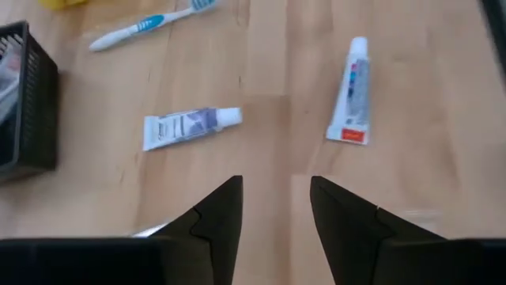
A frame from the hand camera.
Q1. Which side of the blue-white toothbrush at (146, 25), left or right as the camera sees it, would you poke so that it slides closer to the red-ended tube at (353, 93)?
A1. left

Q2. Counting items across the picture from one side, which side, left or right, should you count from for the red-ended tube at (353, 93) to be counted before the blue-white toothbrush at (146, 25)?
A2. right

